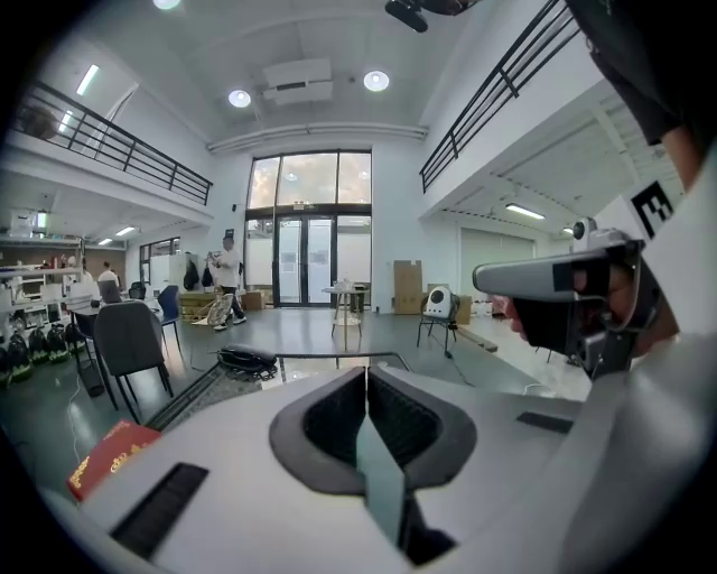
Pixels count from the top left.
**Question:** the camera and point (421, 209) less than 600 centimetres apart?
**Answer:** yes

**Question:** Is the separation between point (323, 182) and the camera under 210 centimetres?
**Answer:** no

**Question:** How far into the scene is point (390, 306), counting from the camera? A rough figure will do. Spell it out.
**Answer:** four hundred seven centimetres

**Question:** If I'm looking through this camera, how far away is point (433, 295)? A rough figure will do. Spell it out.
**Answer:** two hundred ten centimetres

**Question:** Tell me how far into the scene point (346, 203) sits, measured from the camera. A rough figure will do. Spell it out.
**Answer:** four hundred twelve centimetres

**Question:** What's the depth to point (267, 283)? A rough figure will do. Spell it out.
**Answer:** four hundred fifteen centimetres

